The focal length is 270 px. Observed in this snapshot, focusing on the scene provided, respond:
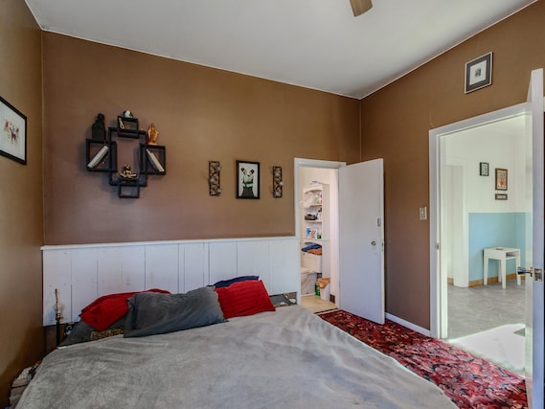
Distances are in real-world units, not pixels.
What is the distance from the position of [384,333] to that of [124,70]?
3715mm

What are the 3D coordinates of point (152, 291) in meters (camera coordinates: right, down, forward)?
(-0.99, 0.72, 2.26)

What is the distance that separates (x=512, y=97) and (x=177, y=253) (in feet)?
10.4

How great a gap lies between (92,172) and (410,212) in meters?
3.24

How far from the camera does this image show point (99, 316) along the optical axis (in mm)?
1961

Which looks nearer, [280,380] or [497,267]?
[280,380]

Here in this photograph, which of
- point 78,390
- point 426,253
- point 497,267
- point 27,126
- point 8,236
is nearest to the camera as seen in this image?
point 78,390

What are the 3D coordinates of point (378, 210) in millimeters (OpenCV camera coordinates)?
(1219, 65, 3179)

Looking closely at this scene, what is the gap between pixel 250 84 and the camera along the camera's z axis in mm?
3125

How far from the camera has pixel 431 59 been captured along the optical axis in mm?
2846

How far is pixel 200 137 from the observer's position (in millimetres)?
2851

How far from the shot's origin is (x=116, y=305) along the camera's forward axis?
203 cm

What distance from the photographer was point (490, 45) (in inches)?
92.4

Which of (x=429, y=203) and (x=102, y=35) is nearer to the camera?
(x=102, y=35)

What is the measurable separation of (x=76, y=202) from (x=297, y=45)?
8.02ft

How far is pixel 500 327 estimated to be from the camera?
3.09 metres

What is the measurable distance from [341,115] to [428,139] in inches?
46.6

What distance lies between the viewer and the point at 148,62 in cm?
265

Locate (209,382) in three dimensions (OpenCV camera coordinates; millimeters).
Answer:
(-289, 812, 1248)

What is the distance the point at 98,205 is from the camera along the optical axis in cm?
244

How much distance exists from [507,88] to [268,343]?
2.68 metres

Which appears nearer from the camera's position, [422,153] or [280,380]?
[280,380]

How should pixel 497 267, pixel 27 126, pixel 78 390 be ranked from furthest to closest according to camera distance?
pixel 497 267, pixel 27 126, pixel 78 390
